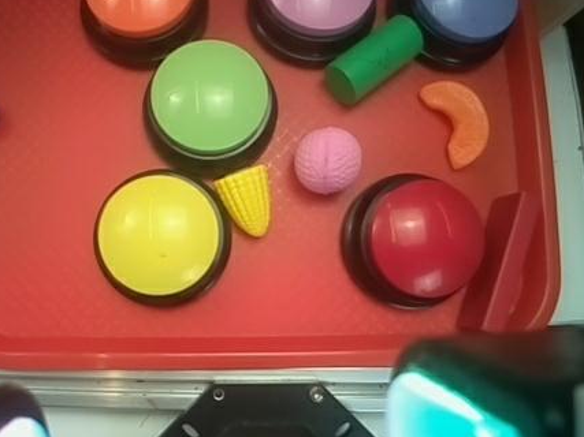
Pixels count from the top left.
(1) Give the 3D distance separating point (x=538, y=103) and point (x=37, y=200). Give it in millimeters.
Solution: 346 millimeters
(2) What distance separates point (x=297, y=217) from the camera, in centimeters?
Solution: 30.1 centimeters
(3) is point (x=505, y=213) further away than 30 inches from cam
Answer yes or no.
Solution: no
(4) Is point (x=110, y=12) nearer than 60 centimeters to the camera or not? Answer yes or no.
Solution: yes
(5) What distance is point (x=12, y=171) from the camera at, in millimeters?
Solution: 275 millimeters
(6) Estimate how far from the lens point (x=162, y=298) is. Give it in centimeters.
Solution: 25.8 centimeters
